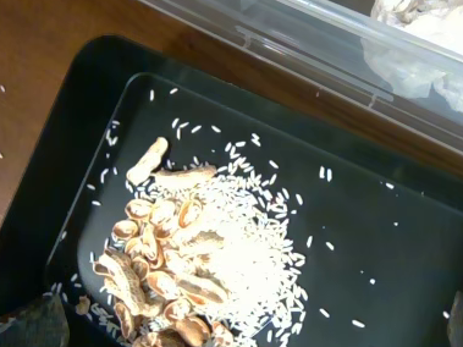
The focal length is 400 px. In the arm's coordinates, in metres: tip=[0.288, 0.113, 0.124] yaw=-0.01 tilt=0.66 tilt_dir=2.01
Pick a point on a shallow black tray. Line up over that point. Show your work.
Shallow black tray: at (65, 161)
Spot straight below the gripper: (334, 265)
Offset right in the picture ~ -0.172 m
Offset up in the picture ~ 0.060 m
Picture right, in the arm's axes = (cos(yaw), sin(yaw)) = (cos(-0.01), sin(-0.01)) = (1.000, -0.010)
Picture up, in the arm's axes = (-sin(yaw), cos(yaw)) = (0.010, 1.000)
Move = offset right * picture right + offset up * picture up = -0.172 * (1.000, -0.010) + 0.060 * (0.010, 1.000) = (-0.171, 0.062) m
New position = tip + move = (0.288, 0.113) + (-0.171, 0.062) = (0.117, 0.175) m
Length of the move = sqrt((-0.171)**2 + 0.062**2) = 0.182 m
Lined up to begin with (within 0.02 m)? 0.182 >= 0.02, so no
